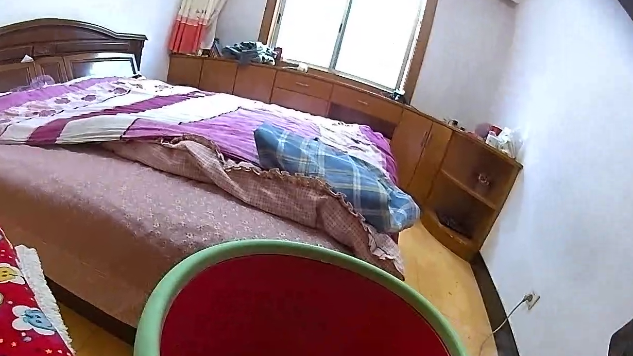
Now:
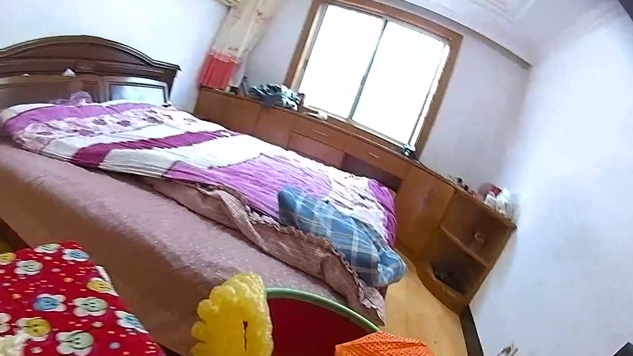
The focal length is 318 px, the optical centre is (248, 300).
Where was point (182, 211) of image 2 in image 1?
[146, 172]
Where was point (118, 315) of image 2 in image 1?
[16, 313]
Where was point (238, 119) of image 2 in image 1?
[214, 80]
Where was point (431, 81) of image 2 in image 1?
[413, 24]
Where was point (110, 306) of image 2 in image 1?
[8, 300]
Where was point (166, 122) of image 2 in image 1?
[134, 90]
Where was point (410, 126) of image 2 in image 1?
[396, 71]
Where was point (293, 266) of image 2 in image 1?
[282, 216]
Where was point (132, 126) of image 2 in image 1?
[97, 99]
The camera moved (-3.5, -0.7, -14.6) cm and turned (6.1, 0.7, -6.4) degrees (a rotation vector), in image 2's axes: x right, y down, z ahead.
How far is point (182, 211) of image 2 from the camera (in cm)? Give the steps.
Match in image 1: (146, 172)
Lens distortion: too large to triangulate
Estimated depth ≈ 85.9 cm
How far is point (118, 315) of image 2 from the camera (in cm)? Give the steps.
Match in image 1: (16, 313)
Lens distortion: too large to triangulate
Estimated depth ≈ 33.4 cm
